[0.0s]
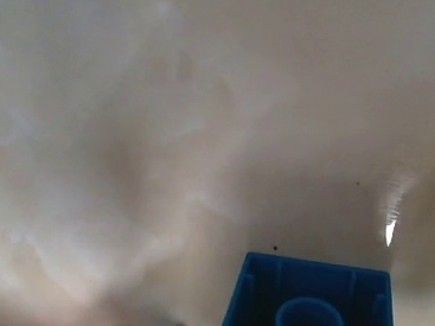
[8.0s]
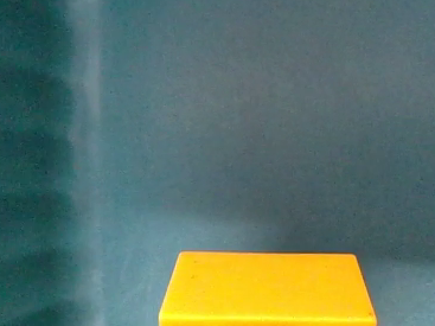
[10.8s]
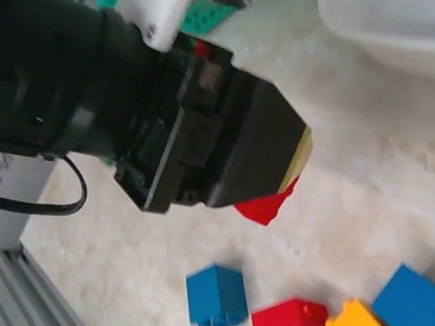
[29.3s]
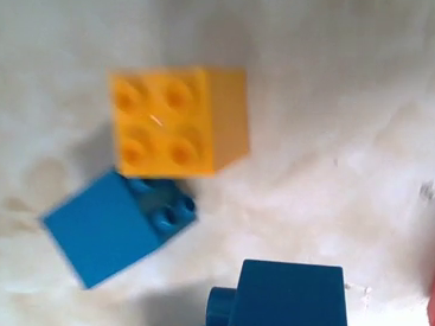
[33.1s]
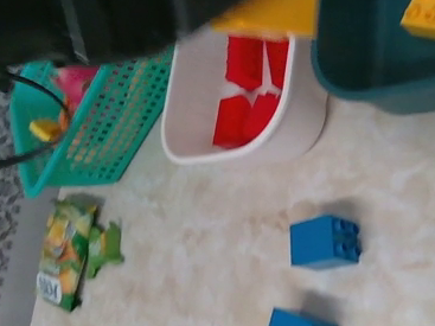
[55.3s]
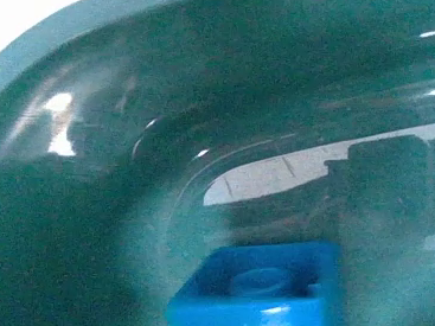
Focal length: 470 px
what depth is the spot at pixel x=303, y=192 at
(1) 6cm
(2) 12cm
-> (2)
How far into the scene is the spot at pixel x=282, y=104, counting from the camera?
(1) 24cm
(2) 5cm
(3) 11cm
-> (3)
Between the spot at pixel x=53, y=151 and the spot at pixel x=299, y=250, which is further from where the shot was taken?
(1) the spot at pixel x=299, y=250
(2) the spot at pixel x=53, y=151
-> (1)
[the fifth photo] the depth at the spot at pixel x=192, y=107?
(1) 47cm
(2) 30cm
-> (1)
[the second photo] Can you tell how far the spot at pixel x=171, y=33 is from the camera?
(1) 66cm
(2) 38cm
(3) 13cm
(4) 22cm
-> (3)
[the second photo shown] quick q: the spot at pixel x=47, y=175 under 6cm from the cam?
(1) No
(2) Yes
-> (1)
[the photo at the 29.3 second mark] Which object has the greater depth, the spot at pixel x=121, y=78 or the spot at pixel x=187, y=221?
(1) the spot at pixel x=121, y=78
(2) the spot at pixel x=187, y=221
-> (2)
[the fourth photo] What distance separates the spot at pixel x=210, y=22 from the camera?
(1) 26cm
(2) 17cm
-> (2)
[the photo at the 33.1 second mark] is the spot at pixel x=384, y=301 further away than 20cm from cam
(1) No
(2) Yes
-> (2)
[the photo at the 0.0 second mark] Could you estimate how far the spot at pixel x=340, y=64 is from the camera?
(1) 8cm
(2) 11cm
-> (1)
